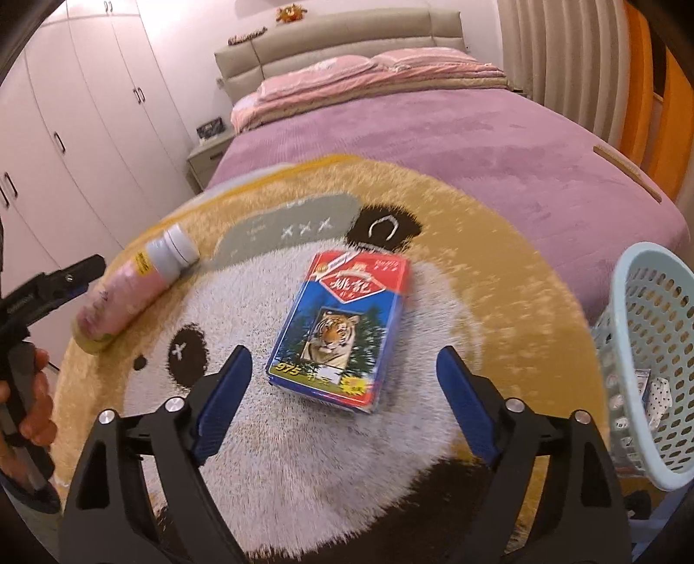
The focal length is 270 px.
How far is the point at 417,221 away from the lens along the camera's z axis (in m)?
0.193

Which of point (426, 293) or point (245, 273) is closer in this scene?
point (426, 293)

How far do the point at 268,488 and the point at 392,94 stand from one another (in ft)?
5.116

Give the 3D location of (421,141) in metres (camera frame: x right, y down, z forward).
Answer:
(0.225, -0.426, 0.707)

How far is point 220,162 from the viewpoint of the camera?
39.07 inches

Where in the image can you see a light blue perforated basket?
(651, 348)

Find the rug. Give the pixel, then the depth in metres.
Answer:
(328,455), 0.114 metres

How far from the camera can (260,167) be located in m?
0.815

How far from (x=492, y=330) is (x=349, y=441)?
0.317ft

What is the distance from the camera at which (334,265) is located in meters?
0.160

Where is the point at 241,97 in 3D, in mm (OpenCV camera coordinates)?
(-773, -1353, 1503)

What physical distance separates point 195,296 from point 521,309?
0.241 meters

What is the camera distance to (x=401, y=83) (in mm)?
1154

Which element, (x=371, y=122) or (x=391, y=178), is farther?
(x=371, y=122)

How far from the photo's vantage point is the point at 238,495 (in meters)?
0.105

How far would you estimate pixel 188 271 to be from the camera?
22.3 cm

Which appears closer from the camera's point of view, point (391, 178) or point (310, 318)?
point (310, 318)

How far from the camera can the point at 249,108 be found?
1.181 meters

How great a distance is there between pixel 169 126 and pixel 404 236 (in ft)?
7.372
